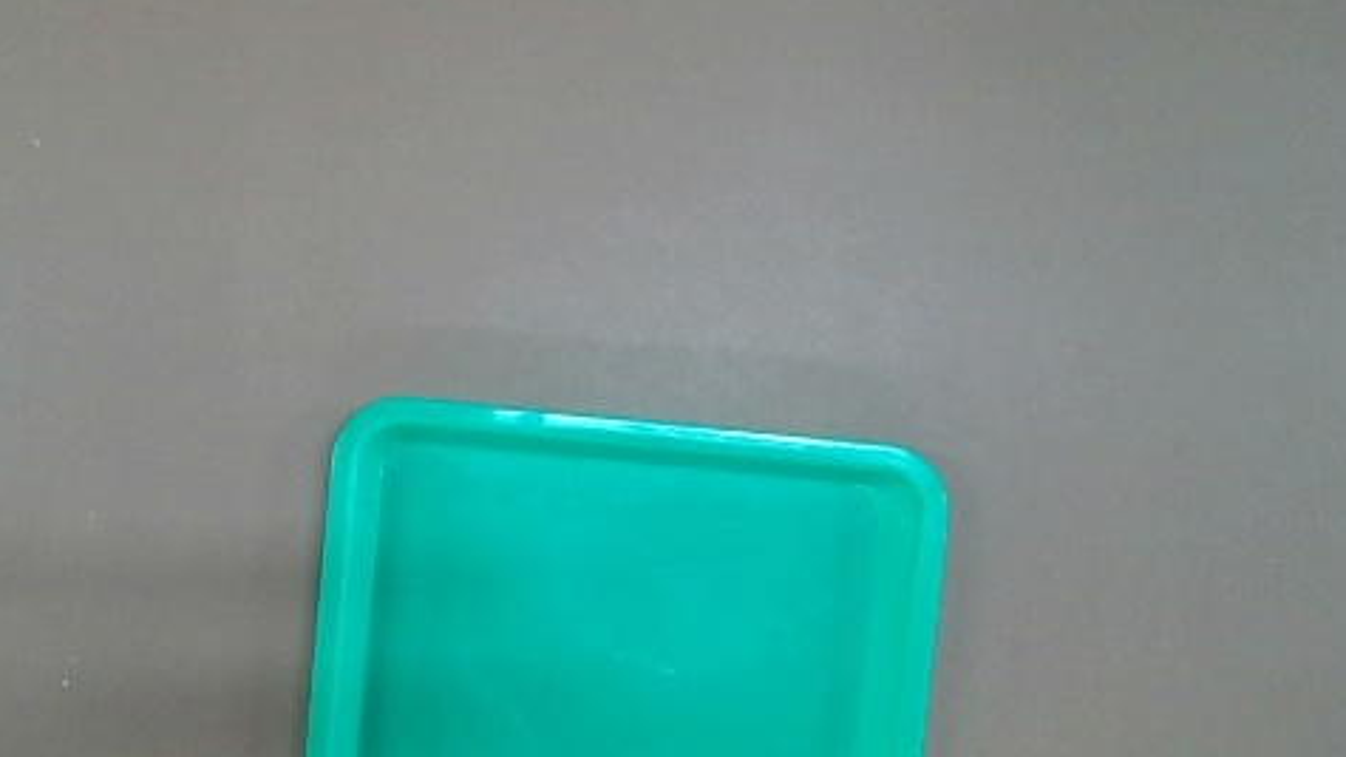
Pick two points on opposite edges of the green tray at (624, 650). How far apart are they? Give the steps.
Actual span ≈ 33.0 cm
Edge pixels: (318, 631), (927, 692)
Span in the image = √((927 - 318)² + (692 - 631)²) = 612 px
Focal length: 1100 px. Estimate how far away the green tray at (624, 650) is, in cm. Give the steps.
Depth = focal length × actual span / span in the image = 1100 × 33.0 / 612 = 59.3 cm
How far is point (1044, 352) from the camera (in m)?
0.603
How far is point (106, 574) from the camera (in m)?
0.624
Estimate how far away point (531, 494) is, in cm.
61.5
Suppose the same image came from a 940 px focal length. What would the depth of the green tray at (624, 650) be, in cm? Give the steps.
Depth = focal length × actual span / span in the image = 940 × 33.0 / 612 = 50.7 cm
